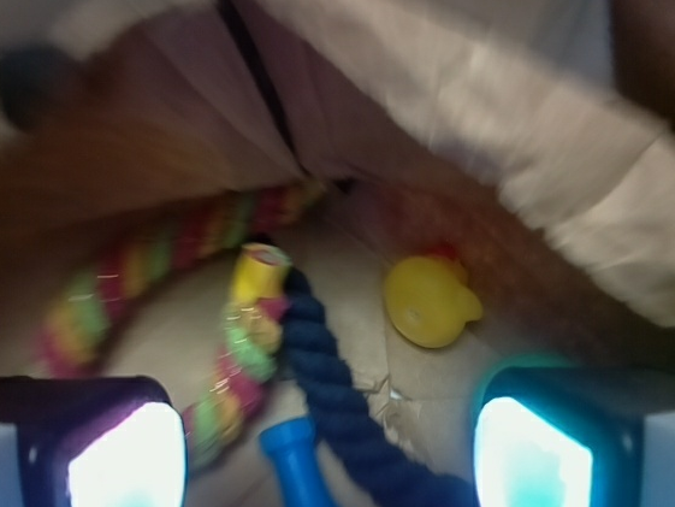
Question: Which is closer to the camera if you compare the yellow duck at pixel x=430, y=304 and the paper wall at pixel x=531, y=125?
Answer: paper wall

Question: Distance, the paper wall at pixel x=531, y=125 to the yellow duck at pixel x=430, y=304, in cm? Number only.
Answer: 7.8

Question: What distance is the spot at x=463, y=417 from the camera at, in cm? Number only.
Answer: 13.2

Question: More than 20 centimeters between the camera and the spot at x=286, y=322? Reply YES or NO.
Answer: NO

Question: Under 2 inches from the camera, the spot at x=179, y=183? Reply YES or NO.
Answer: NO

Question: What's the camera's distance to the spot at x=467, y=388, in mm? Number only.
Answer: 136

